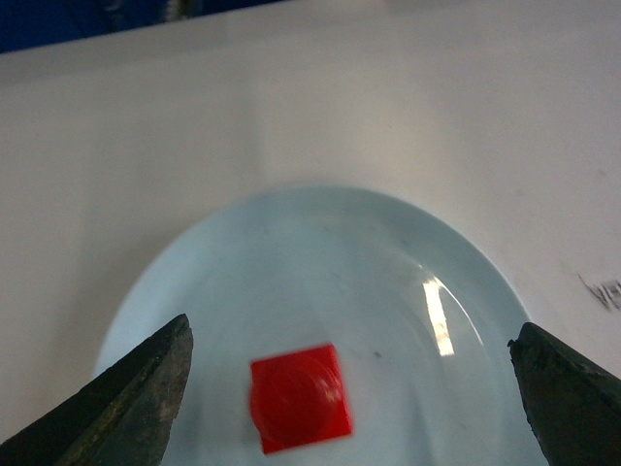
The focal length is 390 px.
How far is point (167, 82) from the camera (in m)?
0.250
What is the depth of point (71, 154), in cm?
23.4
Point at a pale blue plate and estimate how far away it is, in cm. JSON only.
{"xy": [388, 262], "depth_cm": 18.6}
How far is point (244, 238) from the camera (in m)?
0.196
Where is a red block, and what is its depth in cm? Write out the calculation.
Position in the image: (298, 396)
Endpoints: (249, 410), (344, 388)
Size in the image = √((344 - 249)² + (410 - 388)²) = 98 px
True size ≈ 3.1 cm
Distance = focal length · true size / size in the image = 390 · 3.1 / 98 = 12.3 cm
